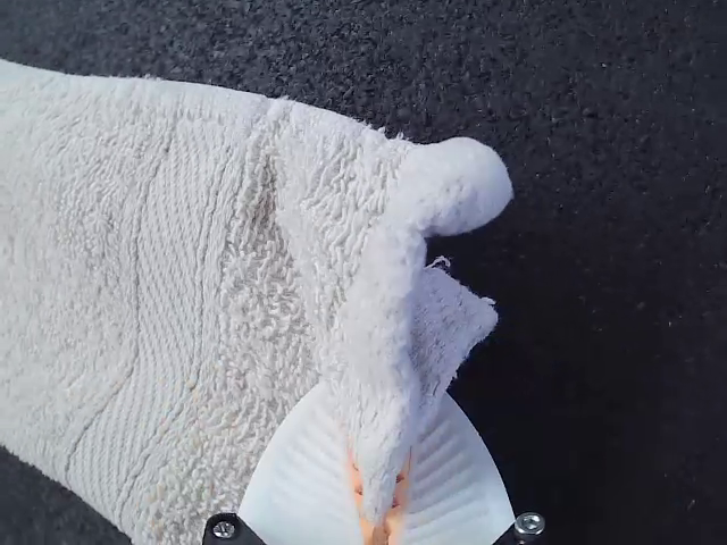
Relative to the camera, pixel (473, 24) sits at a depth of 11.9 cm.
Pixel (556, 25) has a depth from the camera of 11.4 cm.
Along the camera's viewing axis, pixel (539, 61) is 11.5 cm out.
